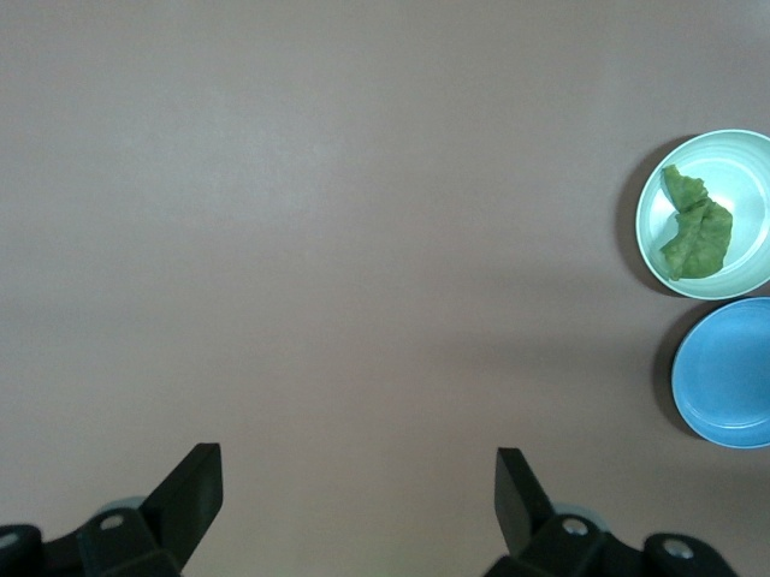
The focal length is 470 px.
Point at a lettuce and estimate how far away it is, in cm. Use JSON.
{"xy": [697, 235], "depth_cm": 54.9}
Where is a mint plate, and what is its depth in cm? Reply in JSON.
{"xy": [742, 158], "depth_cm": 54.3}
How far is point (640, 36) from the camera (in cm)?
53.6
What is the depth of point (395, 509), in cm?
64.3
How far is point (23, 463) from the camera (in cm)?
64.5
